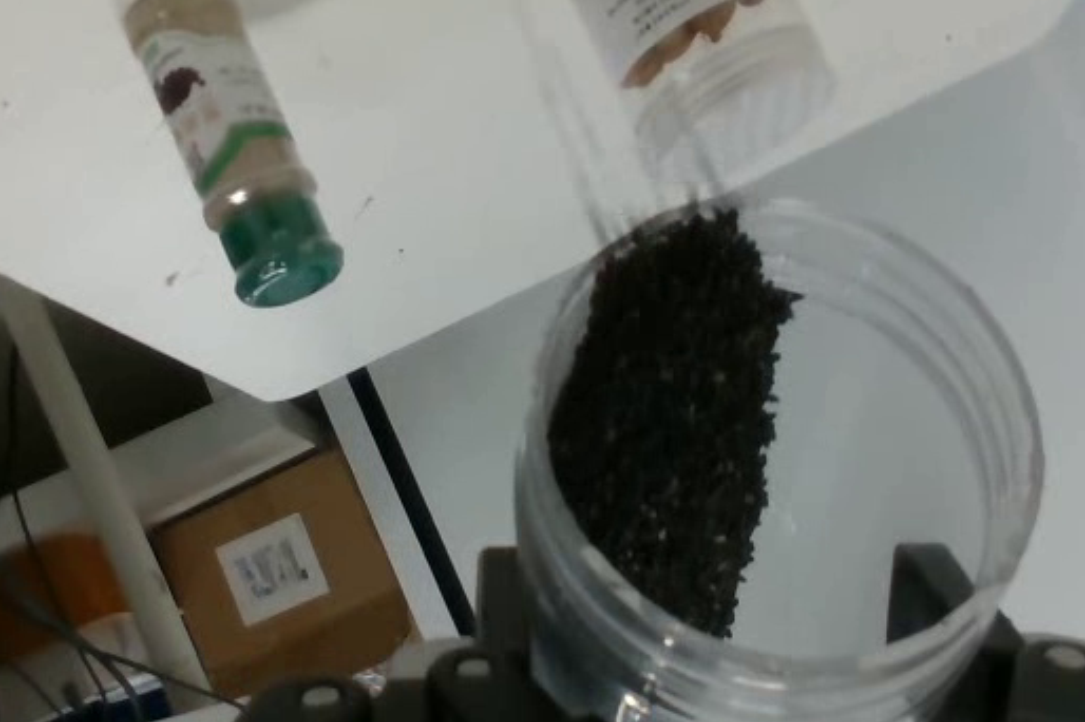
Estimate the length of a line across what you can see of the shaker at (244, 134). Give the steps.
True span ≈ 3.4 cm
Opposite edges: (184, 160), (283, 118)
Apparent span = √((283 - 184)² + (160 - 118)²) = 108 px
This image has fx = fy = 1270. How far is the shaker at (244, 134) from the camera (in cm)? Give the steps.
Distance from the camera = focal length · true span / apparent span = 1270 · 3.4 / 108 = 40.0 cm
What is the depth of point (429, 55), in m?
0.527
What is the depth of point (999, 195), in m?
1.102
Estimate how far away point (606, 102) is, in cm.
64.5
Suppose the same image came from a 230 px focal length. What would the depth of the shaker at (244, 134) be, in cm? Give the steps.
Distance from the camera = focal length · true span / apparent span = 230 · 3.4 / 108 = 7.2 cm
